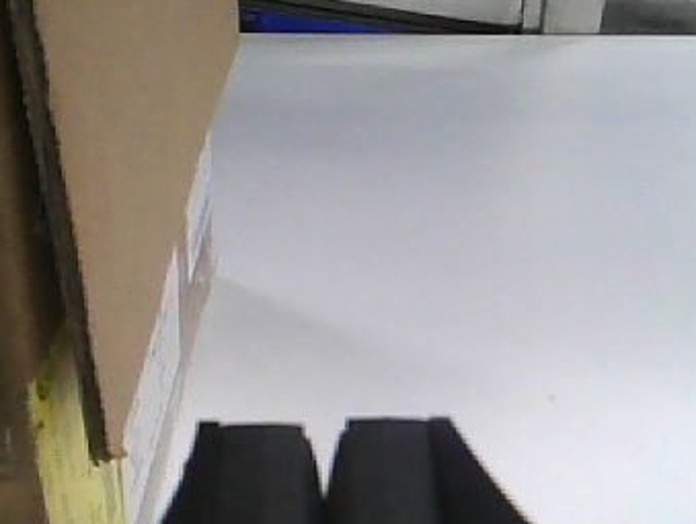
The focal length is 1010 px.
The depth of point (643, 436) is 40 cm.
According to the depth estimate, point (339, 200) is 56 cm from the camera.
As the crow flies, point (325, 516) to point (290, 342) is 35 cm.
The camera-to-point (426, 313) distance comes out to 47 cm.
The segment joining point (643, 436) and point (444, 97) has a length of 34 cm.
